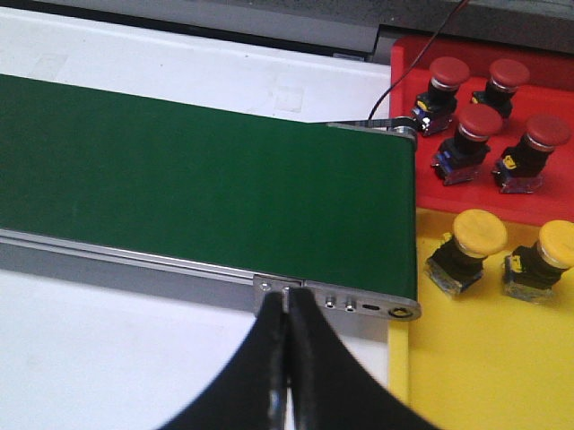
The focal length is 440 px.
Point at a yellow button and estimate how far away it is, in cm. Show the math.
Location: (479, 230)
Edge pixels: (468, 210), (490, 254)
Span in the image = √((490 − 468)² + (254 − 210)²) = 49 px
Real span ≈ 3.6 cm
Distance = focal length × real span ÷ span in the image = 440 × 3.6 ÷ 49 = 32.3 cm
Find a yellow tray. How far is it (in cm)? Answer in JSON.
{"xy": [485, 360], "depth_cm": 33.5}
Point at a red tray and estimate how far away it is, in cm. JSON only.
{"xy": [549, 91], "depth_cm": 52.5}
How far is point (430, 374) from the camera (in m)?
0.328
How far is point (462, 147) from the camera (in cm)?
40.3
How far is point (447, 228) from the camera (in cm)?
39.1
